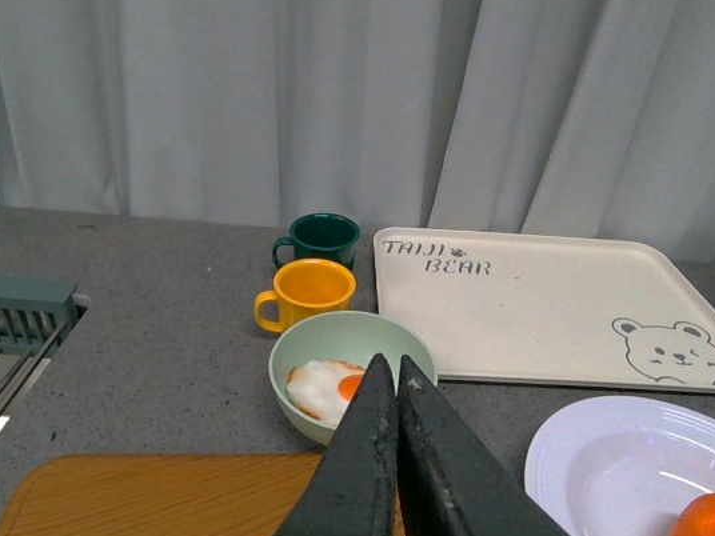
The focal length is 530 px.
Q1. Estimate how far from the lens the curtain at (178,70) is. Answer in a sentence.
A1. The camera is 601 mm from the curtain at (178,70).

Q2. Judging from the image, how far is the spot at (91,406) from the spot at (615,496)? Tell me briefly.
A2. About 419 mm.

Q3. Check if the spot at (91,406) is closer to camera than the spot at (507,200). Yes or no?
A3. Yes.

